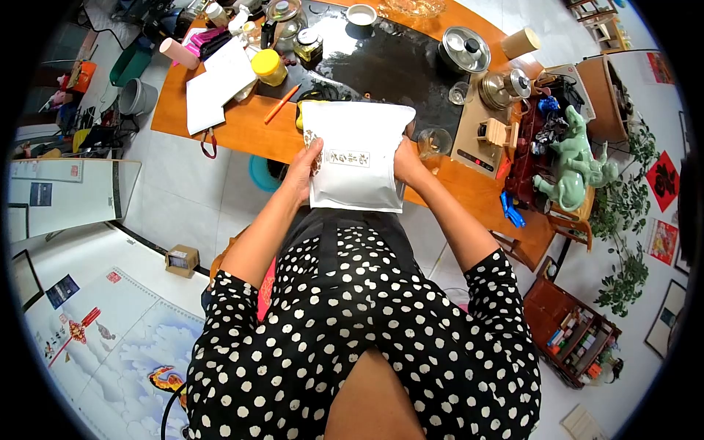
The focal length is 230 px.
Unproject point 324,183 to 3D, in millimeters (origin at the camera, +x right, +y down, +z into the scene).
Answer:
(-58, -51, 463)

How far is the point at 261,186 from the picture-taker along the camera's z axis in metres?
1.137

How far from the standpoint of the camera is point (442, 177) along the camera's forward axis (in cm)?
63.3

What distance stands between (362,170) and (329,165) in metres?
0.079

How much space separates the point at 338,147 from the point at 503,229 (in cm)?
69.9

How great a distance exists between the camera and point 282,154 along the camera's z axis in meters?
0.573

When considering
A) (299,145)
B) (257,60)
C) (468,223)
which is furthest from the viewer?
(299,145)

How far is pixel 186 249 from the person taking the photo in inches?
49.35

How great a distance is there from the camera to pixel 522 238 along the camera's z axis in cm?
74.6

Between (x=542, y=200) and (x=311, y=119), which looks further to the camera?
(x=542, y=200)

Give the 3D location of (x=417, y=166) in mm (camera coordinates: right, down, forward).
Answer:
(108, -69, 363)

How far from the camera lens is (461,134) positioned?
0.617 meters

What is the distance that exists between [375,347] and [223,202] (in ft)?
4.601

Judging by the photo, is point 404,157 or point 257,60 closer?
point 404,157

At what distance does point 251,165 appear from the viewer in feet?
3.484

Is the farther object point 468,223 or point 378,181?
point 378,181

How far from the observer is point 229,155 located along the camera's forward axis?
4.195ft

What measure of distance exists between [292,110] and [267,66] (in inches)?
5.80

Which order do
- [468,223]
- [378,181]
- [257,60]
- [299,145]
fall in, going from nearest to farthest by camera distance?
[468,223] < [378,181] < [257,60] < [299,145]

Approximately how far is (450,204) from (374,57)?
1.610 ft

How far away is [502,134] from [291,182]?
2.034 feet

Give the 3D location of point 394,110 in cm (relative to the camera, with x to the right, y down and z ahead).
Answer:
(7.4, -17.2, 36.6)

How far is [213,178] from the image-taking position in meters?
1.284
